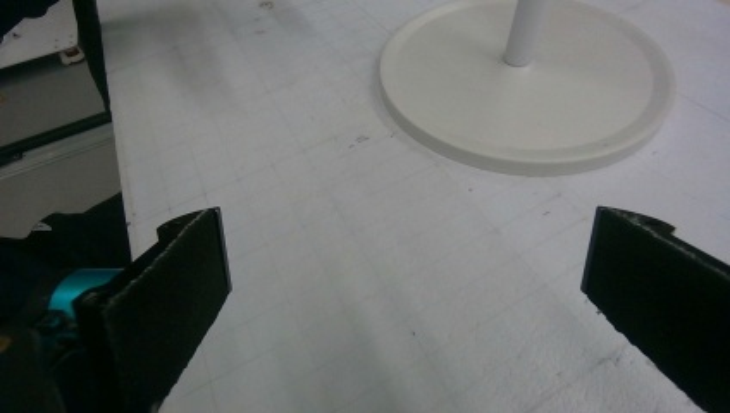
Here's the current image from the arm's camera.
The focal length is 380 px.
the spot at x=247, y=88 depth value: 31cm
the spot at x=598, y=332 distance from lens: 17cm
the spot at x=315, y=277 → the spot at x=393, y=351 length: 6cm
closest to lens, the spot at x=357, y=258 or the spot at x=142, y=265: the spot at x=142, y=265
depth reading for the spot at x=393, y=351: 18cm
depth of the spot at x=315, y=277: 20cm
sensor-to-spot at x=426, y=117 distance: 26cm
